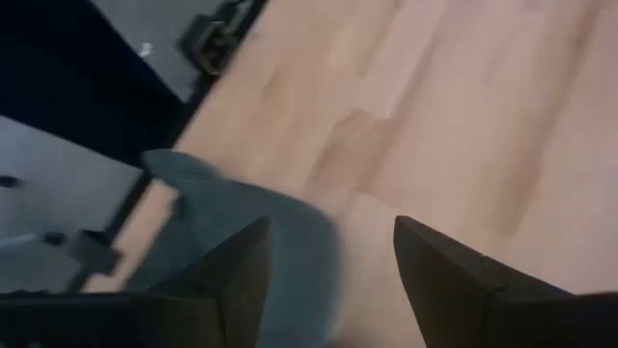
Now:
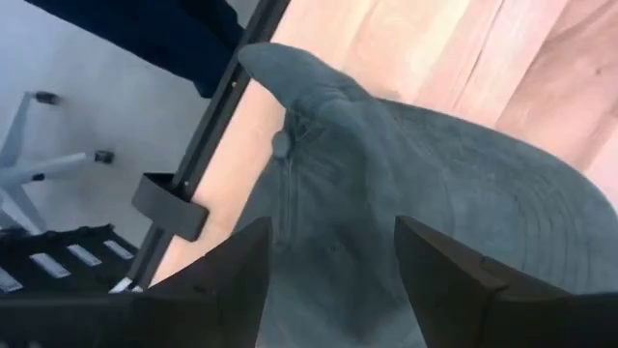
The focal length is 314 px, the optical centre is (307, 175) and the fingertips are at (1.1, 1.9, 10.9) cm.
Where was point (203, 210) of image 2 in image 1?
[117, 255]
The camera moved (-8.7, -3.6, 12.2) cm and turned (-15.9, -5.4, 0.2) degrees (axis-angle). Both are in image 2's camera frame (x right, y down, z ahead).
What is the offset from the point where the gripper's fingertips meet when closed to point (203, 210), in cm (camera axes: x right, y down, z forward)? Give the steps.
In image 1: (117, 255)
Lens distortion: small
Without the rotation = (117, 255) rotated by (15.9, 5.4, -0.2) degrees = (160, 165)
Shift in y = 165 - 210 = -45 px
Pixels from centre = 165 - 175 = -10 px
Depth = (focal length * move down - pixels from centre * move ahead) / shift = (314 * (-3.6) - (-10) * 12.2) / (-45) = (-1130.4 - (-122)) / (-45) = -1008.4 / (-45) = 22.4 cm
Right of the camera = (x - centre x) * depth / focal length = (203 - 307) * 22.4 / 314 = -7.4 cm
Down from the camera = (y - centre y) * depth / focal length = (210 - 175) * 22.4 / 314 = 2.5 cm
From the fingertips = (right, down, depth) - fingertips = (-7.4, 2.5, 22.4) - (1.1, 1.9, 10.9) = (-8.5, 0.6, 11.5) cm
Between the fingers? no
